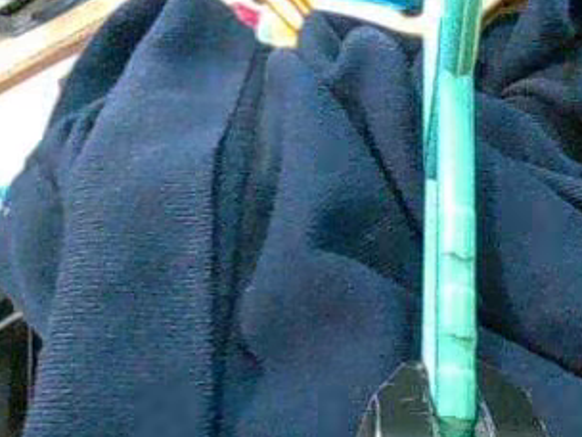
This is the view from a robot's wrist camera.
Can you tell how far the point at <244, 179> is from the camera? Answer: 18.6 cm
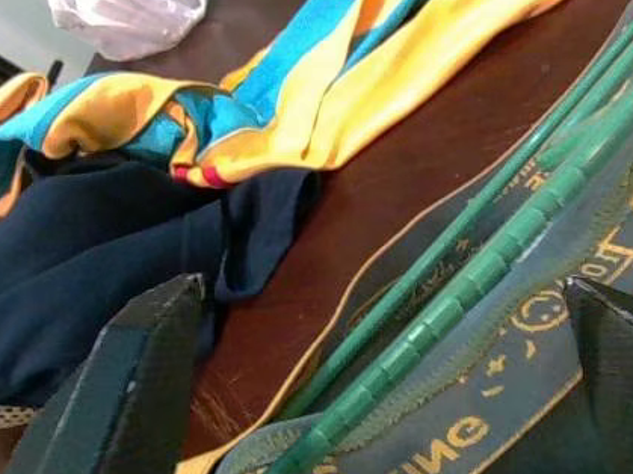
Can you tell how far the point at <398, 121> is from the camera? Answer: 32.8 cm
